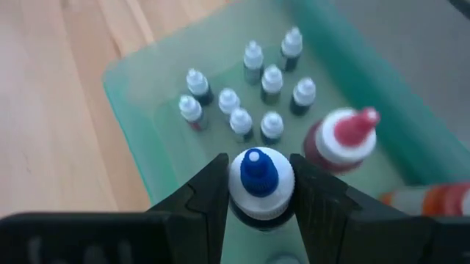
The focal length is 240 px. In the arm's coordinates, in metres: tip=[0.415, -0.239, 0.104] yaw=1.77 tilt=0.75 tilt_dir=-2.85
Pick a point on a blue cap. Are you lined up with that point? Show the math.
Blue cap: at (258, 171)
Going straight down, the gripper lands at: (256, 172)
Error right in the image ≈ 0.001 m
Error up in the image ≈ -0.006 m
Image right, in the arm's axes = (cos(yaw), sin(yaw)) = (cos(1.77), sin(1.77)) = (-0.198, 0.980)
Image up, in the arm's axes = (-sin(yaw), cos(yaw)) = (-0.980, -0.198)
Move = error right * image right + error up * image up = 0.001 * (-0.198, 0.980) + (-0.006) * (-0.980, -0.198) = (0.006, 0.002) m
New position = tip + move = (0.415, -0.239) + (0.006, 0.002) = (0.421, -0.237) m
Length of the move = sqrt(0.006^2 + 0.002^2) = 0.006 m
Lined up (within 0.02 m)? 0.006 < 0.02, so yes
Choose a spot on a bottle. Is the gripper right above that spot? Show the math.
Bottle: at (340, 140)
Going straight down, the gripper lands at: (256, 172)
Error right in the image ≈ 0.042 m
Error up in the image ≈ 0.016 m
Image right, in the arm's axes = (cos(yaw), sin(yaw)) = (cos(1.77), sin(1.77)) = (-0.198, 0.980)
Image up, in the arm's axes = (-sin(yaw), cos(yaw)) = (-0.980, -0.198)
Move = error right * image right + error up * image up = 0.042 * (-0.198, 0.980) + 0.016 * (-0.980, -0.198) = (-0.024, 0.038) m
New position = tip + move = (0.415, -0.239) + (-0.024, 0.038) = (0.391, -0.201) m
Length of the move = sqrt((-0.024)^2 + 0.038^2) = 0.045 m
Lined up (within 0.02 m)? 0.045 >= 0.02, so no
